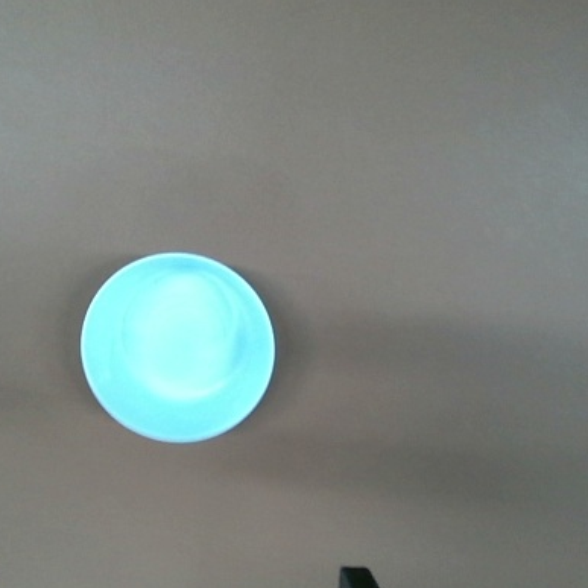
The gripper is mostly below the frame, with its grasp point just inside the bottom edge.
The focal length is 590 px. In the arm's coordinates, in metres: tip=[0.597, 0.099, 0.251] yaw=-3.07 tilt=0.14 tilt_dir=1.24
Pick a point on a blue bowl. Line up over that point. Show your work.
Blue bowl: at (175, 341)
Where the gripper would land: (211, 367)
Error right in the image ≈ -0.024 m
Error up in the image ≈ 0.019 m
Image right, in the arm's axes = (cos(yaw), sin(yaw)) = (cos(-3.07), sin(-3.07)) = (-0.997, -0.072)
Image up, in the arm's axes = (-sin(yaw), cos(yaw)) = (0.072, -0.997)
Move = error right * image right + error up * image up = -0.024 * (-0.997, -0.072) + 0.019 * (0.072, -0.997) = (0.025, -0.017) m
New position = tip + move = (0.597, 0.099) + (0.025, -0.017) = (0.622, 0.082) m
Length of the move = sqrt(0.025^2 + (-0.017)^2) = 0.030 m
Lined up to begin with (within 0.02 m)? 0.030 >= 0.02, so no
